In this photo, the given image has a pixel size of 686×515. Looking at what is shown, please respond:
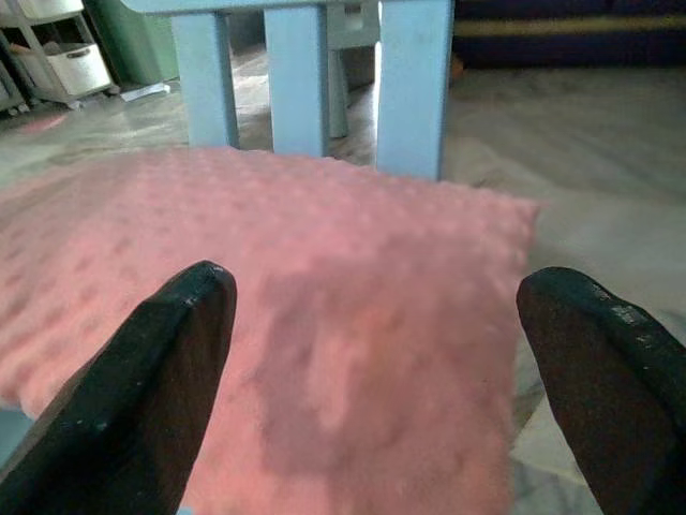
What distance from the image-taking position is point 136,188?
0.265 metres

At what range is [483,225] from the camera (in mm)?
233

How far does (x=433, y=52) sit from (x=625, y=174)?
0.844 m

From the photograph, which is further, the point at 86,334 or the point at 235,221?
the point at 235,221

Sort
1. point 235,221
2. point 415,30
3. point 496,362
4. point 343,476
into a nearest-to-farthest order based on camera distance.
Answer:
point 343,476
point 496,362
point 235,221
point 415,30

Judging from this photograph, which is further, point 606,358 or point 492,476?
point 492,476

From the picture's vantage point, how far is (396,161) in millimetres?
311

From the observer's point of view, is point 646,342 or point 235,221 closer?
point 646,342

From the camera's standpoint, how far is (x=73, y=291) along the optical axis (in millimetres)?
200

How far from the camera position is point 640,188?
879mm

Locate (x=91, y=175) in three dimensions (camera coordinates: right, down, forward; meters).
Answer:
(-0.167, -0.053, 0.289)

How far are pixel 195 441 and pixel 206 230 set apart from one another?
0.508ft

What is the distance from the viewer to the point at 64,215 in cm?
24.8

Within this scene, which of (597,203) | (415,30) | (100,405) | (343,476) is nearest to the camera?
(100,405)

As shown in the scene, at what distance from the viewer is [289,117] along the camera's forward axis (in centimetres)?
33.8

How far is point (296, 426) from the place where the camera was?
0.488 feet

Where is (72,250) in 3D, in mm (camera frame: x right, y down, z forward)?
(-137, -2, 220)

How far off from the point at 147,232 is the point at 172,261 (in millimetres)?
33

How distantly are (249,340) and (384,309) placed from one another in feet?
0.179

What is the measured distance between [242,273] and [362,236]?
0.195ft

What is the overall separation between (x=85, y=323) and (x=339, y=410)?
11.8 centimetres

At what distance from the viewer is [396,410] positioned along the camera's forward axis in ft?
0.495

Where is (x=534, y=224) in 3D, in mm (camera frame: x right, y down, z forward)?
(110, -17, 254)
